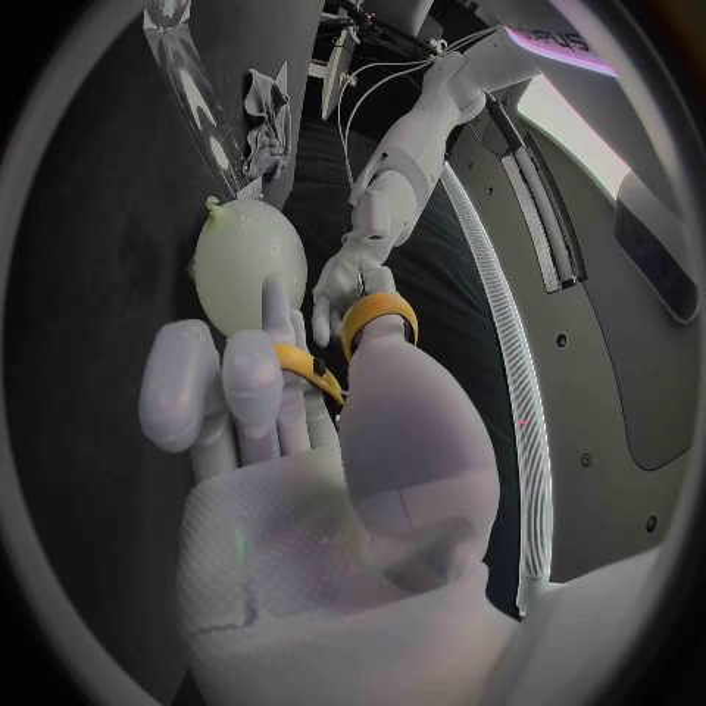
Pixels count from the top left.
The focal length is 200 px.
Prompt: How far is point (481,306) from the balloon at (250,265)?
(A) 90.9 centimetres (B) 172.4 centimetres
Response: B

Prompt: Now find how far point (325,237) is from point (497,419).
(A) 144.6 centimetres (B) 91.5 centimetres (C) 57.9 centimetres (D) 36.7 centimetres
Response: A

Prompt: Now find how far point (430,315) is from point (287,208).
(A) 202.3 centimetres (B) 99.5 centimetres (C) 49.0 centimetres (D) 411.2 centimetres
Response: B

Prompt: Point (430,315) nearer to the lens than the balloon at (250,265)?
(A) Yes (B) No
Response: B

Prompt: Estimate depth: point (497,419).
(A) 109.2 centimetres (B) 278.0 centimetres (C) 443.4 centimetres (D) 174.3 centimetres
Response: A

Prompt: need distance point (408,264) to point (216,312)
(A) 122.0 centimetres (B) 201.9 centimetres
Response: A

